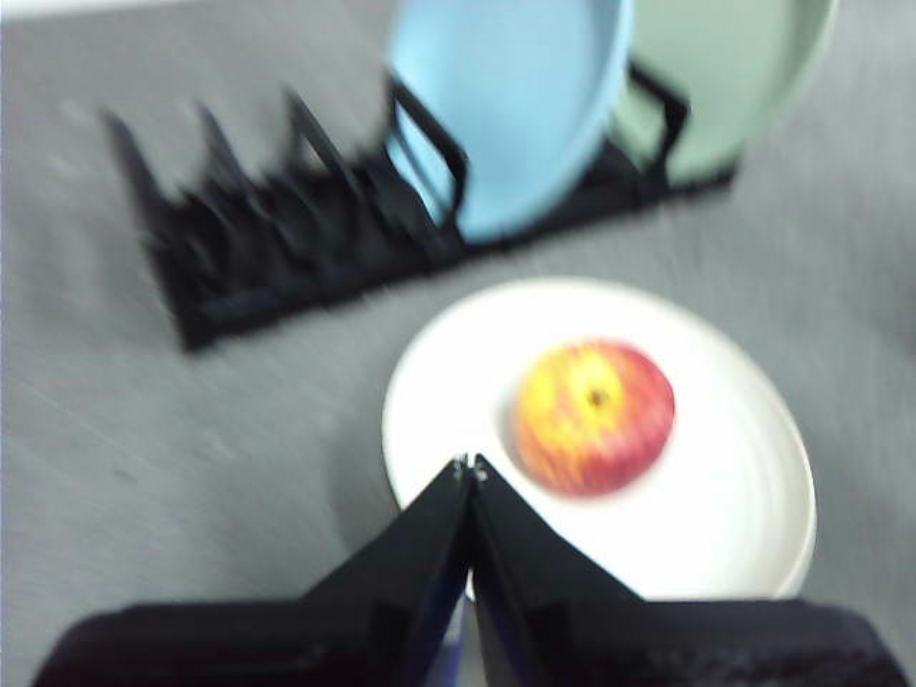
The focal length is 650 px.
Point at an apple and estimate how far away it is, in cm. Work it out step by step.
Pixel: (593, 414)
Edge pixels: (511, 428), (674, 406)
Apparent size = sqrt((674 - 511)^2 + (428 - 406)^2) = 164 px
Actual size: about 7.2 cm
Distance from the camera = focal length * actual size / apparent size = 650 * 7.2 / 164 = 28.5 cm
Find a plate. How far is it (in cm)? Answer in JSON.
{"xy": [714, 501], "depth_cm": 31.2}
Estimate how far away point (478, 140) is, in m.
0.422
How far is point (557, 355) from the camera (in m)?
0.297
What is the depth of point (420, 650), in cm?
7.8
